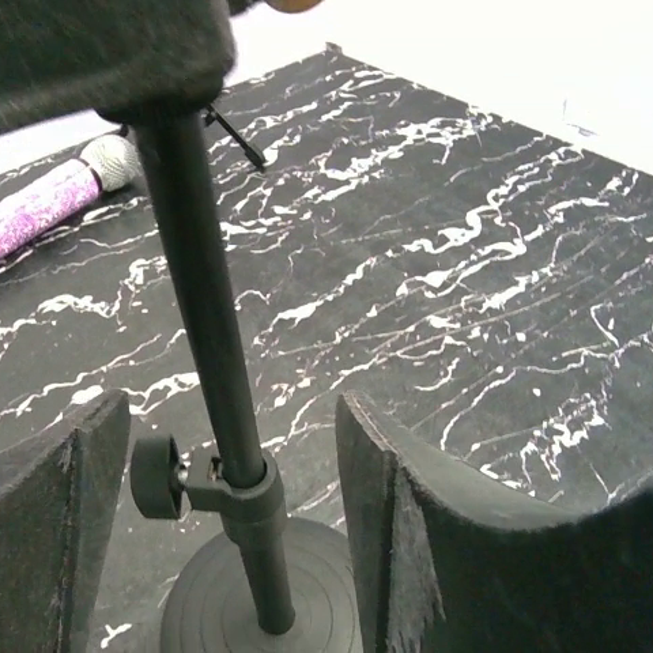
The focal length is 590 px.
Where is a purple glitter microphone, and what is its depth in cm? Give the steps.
Position in the image: (8, 225)
Opposite edges: (8, 198), (33, 237)
Size in the image = sqrt((33 - 8)^2 + (237 - 198)^2) = 46 px
Physical size ≈ 3.9 cm
Depth = focal length * physical size / size in the image = 590 * 3.9 / 46 = 50.0 cm
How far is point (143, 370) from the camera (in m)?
0.41
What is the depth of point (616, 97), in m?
0.55
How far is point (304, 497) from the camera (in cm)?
33.2
